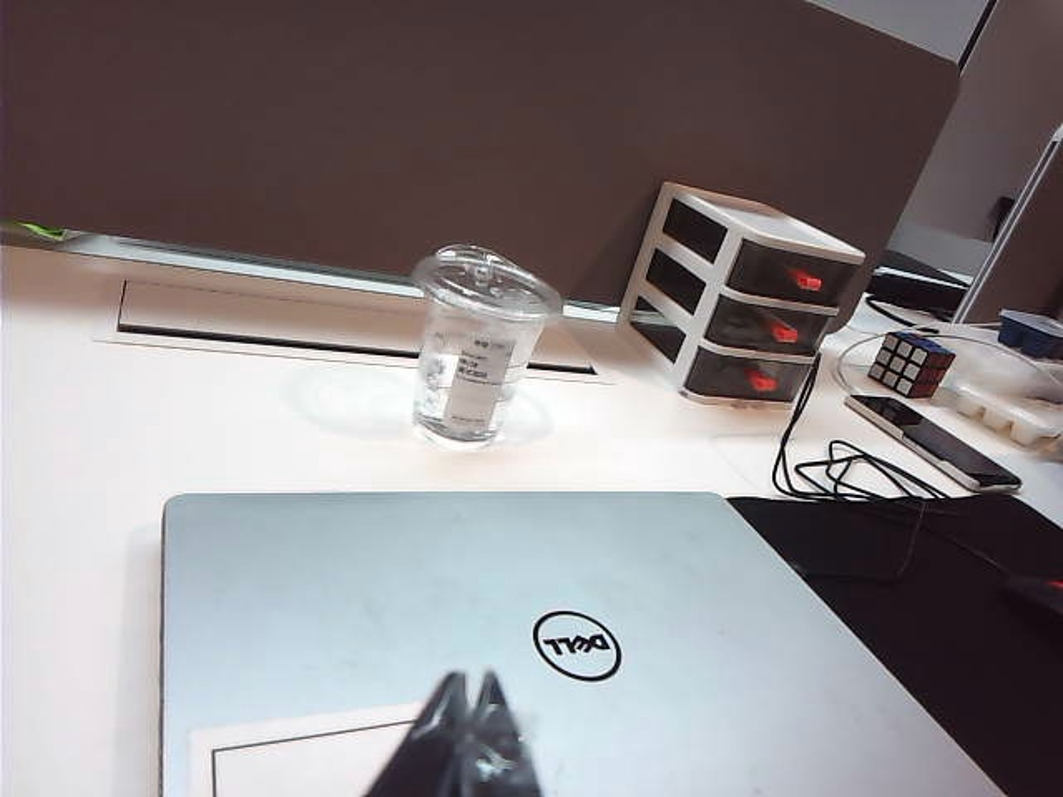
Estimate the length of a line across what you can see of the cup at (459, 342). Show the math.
True size ~ 12.2 cm
Edges: (417, 423), (504, 259)
Size in the image = sqrt((504 - 417)**2 + (423 - 259)**2) = 186 px
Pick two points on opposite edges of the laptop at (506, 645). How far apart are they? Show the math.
True size ~ 32.1 cm
Edges: (163, 645), (861, 645)
Size in the image = 861 - 163 = 698 px
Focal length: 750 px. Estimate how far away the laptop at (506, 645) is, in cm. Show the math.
Depth = focal length * true size / size in the image = 750 * 32.1 / 698 = 34.5 cm
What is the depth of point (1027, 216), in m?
0.959
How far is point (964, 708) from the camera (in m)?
0.380
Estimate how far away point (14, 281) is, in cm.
52.2
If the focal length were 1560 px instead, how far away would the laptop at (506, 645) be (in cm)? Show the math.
Depth = focal length * true size / size in the image = 1560 * 32.1 / 698 = 71.7 cm
